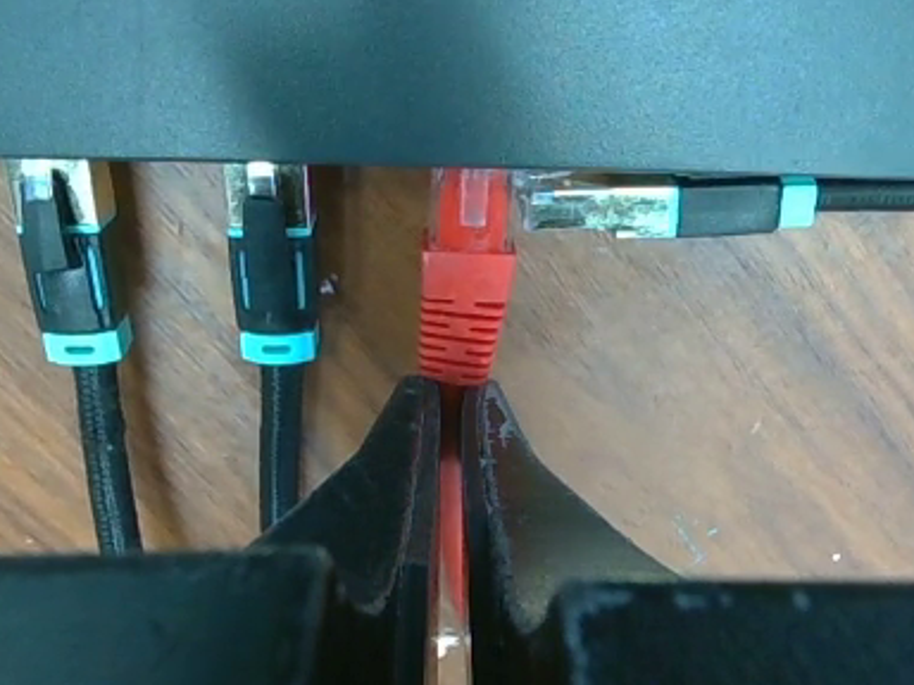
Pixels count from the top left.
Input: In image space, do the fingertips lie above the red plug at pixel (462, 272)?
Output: No
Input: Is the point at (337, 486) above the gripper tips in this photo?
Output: No
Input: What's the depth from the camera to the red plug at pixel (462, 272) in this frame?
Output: About 12.2 cm
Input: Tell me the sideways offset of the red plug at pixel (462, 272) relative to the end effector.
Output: 0.2 cm to the right
